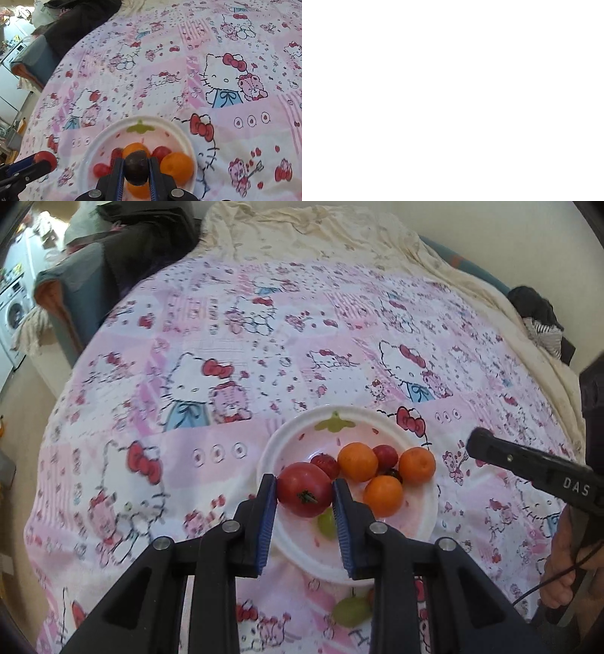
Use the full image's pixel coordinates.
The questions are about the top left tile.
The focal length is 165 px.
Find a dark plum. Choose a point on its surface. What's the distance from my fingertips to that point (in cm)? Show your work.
Where the fingertips would meet: pixel (137, 165), depth ~ 12.9 cm
Dark plum: pixel (137, 167), depth ~ 10.9 cm
Ahead = object depth - fingertip depth = 10.9 - 12.9 = -2.0 cm
Right of the fingertips ~ 0.0 cm
Down from the fingertips ~ -0.4 cm
Total distance = sqrt(ahead**2 + right**2 + down**2) = sqrt((-2.0)**2 + 0.0**2 + (-0.4)**2) = 2.0 cm
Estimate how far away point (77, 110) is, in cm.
38.5
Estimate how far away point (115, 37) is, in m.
0.558
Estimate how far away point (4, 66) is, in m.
1.865
